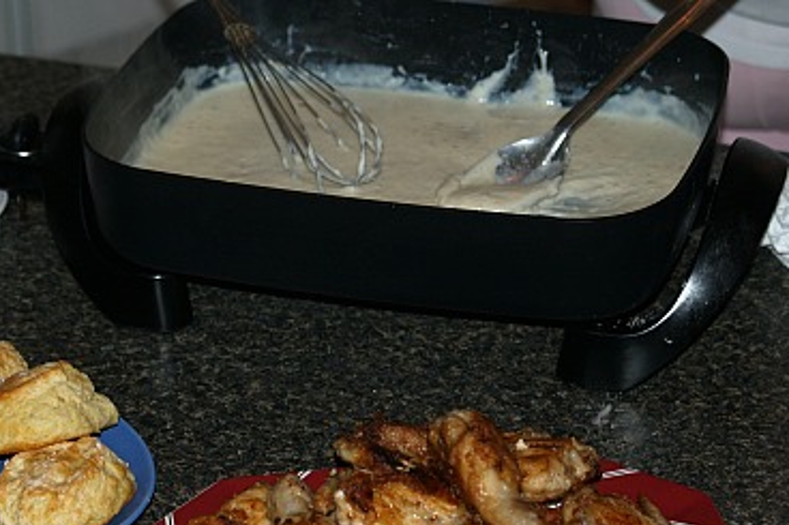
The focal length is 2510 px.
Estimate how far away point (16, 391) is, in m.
1.255
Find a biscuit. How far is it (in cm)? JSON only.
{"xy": [37, 410], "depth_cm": 125.0}
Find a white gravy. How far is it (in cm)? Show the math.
Pixel: (438, 151)
Edges: (142, 138), (691, 159)
Apparent span = √((691 − 142)² + (159 − 138)²) = 549 px
True span ≈ 33.2 cm
Depth = focal length × true span / apparent span = 2510 × 33.2 / 549 = 151.8 cm
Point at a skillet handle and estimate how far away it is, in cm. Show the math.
Pixel: (700, 288)
Edges: (594, 388), (785, 159)
Apparent span = √((785 − 594)² + (388 − 159)²) = 298 px
True span ≈ 16.3 cm
Depth = focal length × true span / apparent span = 2510 × 16.3 / 298 = 137.3 cm
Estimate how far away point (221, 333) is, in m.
1.456
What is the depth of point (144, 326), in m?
1.454
